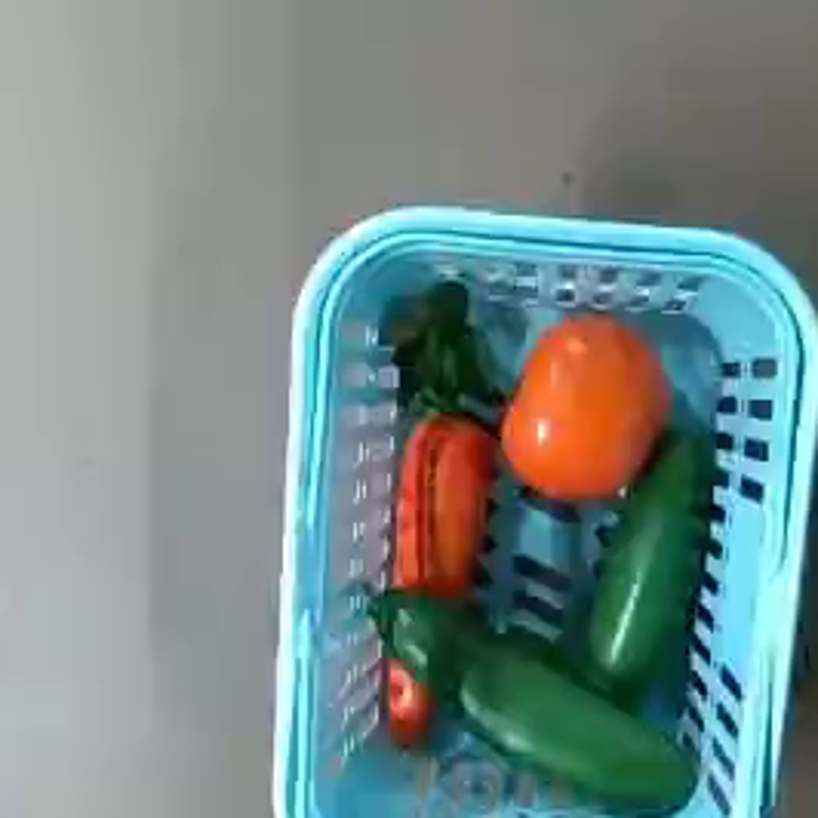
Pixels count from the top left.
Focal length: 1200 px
Set the gripper width for the tomato @ column 588, row 404: how wide is it?
Answer:
68 millimeters
Can you tell how far the light-blue shopping basket @ column 555, row 232 is from the camera?
Answer:
436 millimeters
Work out how far the light-blue shopping basket @ column 555, row 232 is from the tomato @ column 588, row 404.
Answer:
96 millimeters
